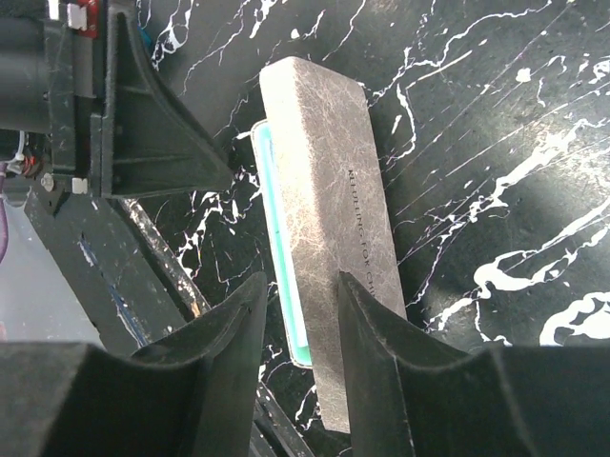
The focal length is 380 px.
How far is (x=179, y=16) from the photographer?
0.934ft

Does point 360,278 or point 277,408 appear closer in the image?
point 360,278

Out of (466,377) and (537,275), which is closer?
(466,377)

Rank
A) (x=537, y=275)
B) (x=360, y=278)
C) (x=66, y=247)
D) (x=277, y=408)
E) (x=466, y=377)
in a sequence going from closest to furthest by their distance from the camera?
1. (x=466, y=377)
2. (x=360, y=278)
3. (x=537, y=275)
4. (x=277, y=408)
5. (x=66, y=247)

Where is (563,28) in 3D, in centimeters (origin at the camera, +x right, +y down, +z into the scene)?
(11.8, -9.3, 16.9)

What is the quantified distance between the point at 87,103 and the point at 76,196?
0.794 feet

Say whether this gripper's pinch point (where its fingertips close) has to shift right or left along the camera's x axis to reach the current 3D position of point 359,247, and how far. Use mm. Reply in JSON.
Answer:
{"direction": "right", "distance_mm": 26}

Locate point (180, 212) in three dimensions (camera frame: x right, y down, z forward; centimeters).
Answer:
(-10.3, -1.6, 30.8)

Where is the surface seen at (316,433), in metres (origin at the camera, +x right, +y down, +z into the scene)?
(0.008, 0.143, 0.264)

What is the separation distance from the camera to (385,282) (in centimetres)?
18.3

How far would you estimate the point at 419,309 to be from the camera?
21.7cm

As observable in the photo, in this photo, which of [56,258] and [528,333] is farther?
[56,258]

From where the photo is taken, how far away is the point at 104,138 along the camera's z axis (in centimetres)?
18.9

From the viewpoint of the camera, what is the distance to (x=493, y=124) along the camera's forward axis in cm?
18.7

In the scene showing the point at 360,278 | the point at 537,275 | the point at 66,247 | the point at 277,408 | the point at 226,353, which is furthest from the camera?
the point at 66,247

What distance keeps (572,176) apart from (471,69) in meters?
0.072

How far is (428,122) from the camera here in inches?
7.99

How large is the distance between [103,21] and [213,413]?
182 millimetres

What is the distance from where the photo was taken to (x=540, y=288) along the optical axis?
18.5 cm

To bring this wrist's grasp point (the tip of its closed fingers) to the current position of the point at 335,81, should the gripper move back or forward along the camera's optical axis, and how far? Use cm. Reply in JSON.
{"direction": "forward", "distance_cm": 2.4}

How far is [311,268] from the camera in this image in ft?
0.484

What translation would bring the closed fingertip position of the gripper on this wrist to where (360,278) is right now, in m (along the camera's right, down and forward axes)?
(0.026, 0.001, 0.015)

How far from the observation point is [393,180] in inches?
8.51

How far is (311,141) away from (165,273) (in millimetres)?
245

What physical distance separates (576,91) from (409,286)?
12.5 cm

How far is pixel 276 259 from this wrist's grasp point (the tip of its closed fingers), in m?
0.110

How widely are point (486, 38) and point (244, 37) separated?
15.6 centimetres
